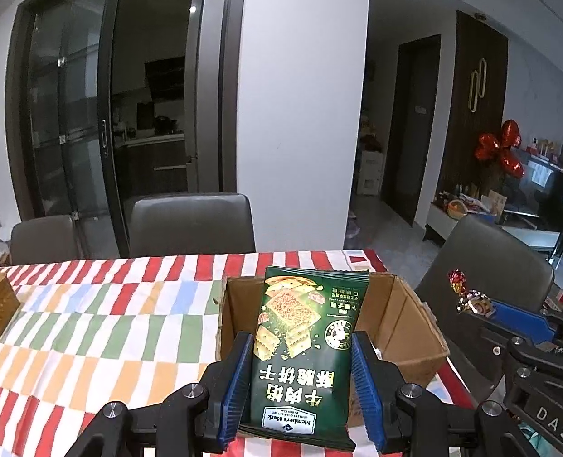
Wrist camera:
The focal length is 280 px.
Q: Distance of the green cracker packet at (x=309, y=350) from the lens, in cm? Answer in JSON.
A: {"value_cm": 10.4}
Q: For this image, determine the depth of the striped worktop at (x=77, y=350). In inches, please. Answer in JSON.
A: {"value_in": 14.6}
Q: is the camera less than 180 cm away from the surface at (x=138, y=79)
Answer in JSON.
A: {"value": false}
